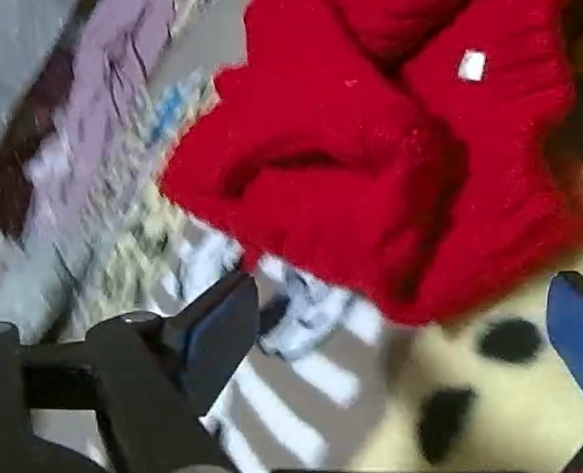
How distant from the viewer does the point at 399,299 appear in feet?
0.500

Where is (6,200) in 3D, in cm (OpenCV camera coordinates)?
(-69.1, -6.3, 151.7)

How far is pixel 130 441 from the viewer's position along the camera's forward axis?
0.243 feet

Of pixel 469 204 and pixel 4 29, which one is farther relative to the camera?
pixel 4 29

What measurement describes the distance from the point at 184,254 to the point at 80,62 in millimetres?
1306

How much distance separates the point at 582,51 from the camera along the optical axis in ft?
0.514

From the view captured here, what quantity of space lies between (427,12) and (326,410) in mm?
116

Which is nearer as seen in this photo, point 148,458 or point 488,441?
point 148,458

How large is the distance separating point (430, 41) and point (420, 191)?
5.1 centimetres

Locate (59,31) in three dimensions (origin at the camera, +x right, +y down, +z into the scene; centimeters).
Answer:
(-65.1, -53.4, 170.1)

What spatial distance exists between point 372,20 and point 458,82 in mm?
32

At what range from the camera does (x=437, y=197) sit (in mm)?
156

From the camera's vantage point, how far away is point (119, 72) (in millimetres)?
1406

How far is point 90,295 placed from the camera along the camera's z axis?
2.450 feet

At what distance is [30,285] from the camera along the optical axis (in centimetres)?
91.5

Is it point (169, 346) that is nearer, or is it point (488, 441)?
point (169, 346)

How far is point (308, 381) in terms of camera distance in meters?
0.205

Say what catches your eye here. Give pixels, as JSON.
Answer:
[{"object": "crumpled red knitted sweater", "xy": [416, 84]}]
